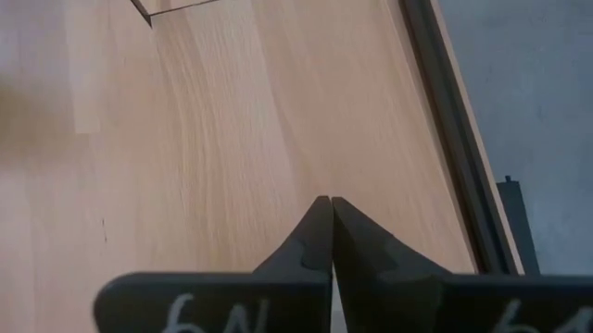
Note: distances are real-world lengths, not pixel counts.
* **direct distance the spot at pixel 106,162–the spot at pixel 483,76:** 1225 mm
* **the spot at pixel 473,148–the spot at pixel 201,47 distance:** 244 mm
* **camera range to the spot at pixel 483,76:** 1088 mm
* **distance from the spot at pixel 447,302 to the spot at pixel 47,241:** 339 mm
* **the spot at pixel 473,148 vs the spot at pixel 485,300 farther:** the spot at pixel 473,148
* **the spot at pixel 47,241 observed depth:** 268 mm
